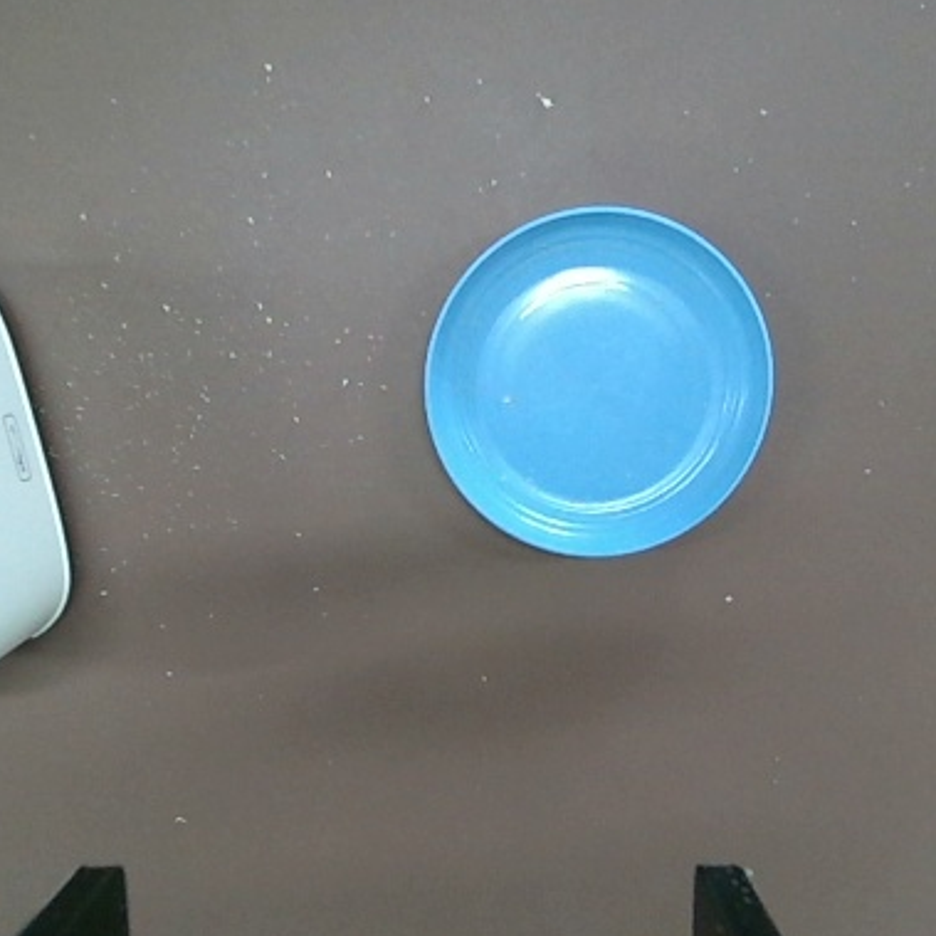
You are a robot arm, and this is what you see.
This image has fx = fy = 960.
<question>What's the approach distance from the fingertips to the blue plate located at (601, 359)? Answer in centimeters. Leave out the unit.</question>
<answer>40.2</answer>
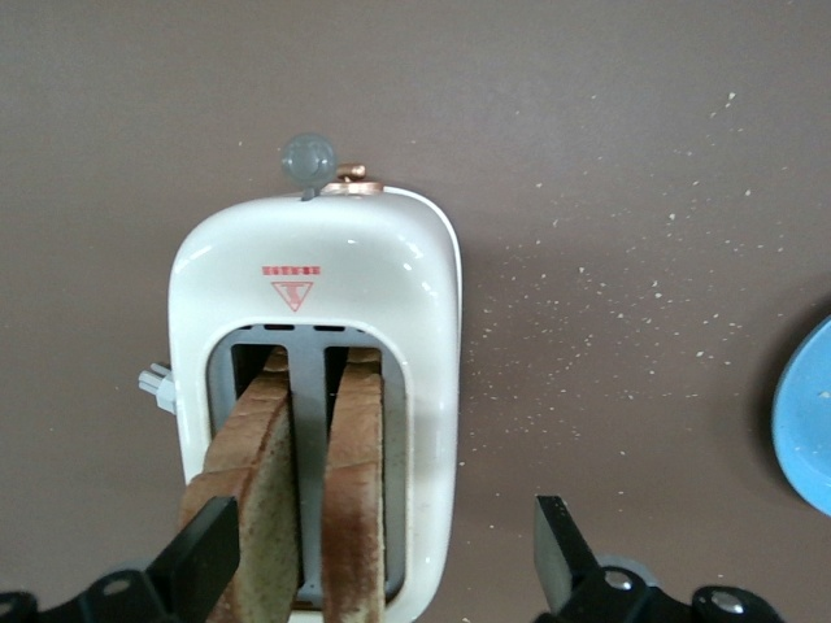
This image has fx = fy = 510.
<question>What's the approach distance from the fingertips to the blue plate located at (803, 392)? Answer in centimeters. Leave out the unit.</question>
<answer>19.9</answer>
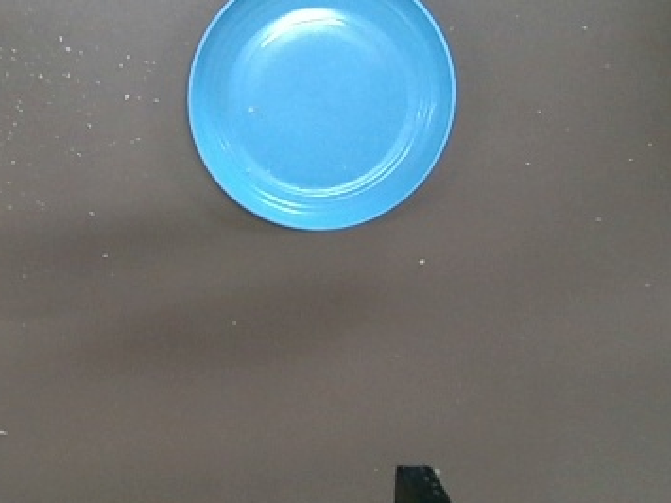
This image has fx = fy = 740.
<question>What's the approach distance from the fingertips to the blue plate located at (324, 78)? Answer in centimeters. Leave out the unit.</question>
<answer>40.1</answer>
